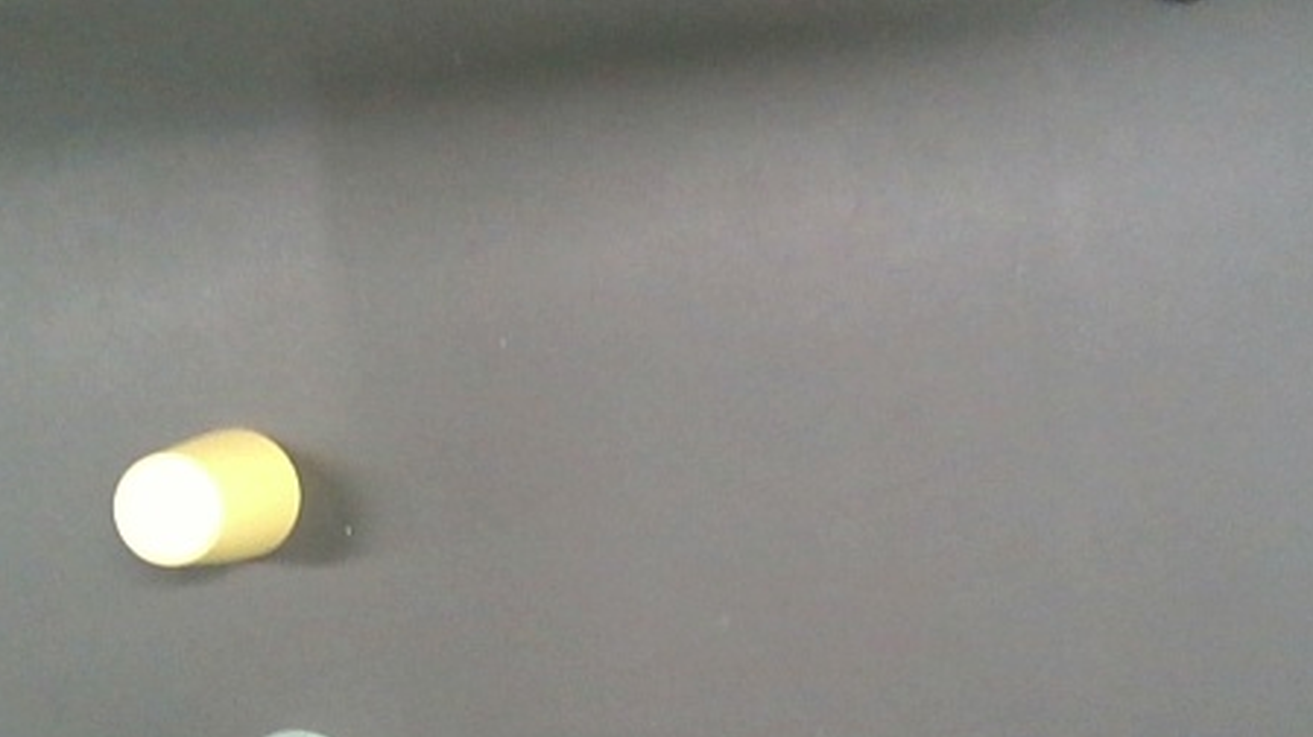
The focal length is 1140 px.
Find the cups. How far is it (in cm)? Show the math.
Position in the image: (206, 504)
Edges: (112, 516), (300, 484)
Apparent span = sqrt((300 - 112)^2 + (516 - 484)^2) = 191 px
Real span ≈ 10.3 cm
Distance = focal length * real span / apparent span = 1140 * 10.3 / 191 = 61.5 cm
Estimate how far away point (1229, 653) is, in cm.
65.8
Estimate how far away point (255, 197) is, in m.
0.649
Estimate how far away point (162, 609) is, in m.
0.661
